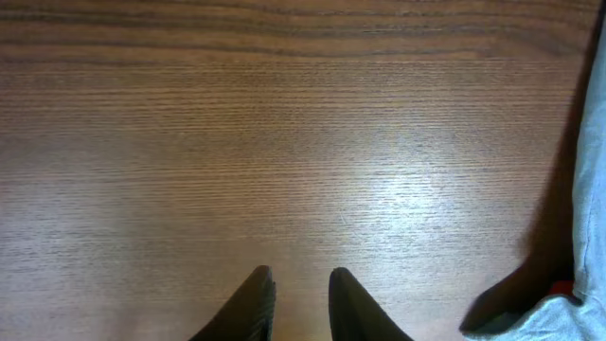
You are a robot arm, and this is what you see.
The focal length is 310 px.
- Does the grey-blue garment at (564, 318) appear on the right-hand side relative to the gripper? Return a boolean.
- true
- how far ahead of the gripper tips is the grey-blue garment along its axis
No need to be exact.
- 0.09 m ahead.
- Up or down, in the image from the gripper's camera, to point the fingers at the grey-blue garment?
- In the picture, down.
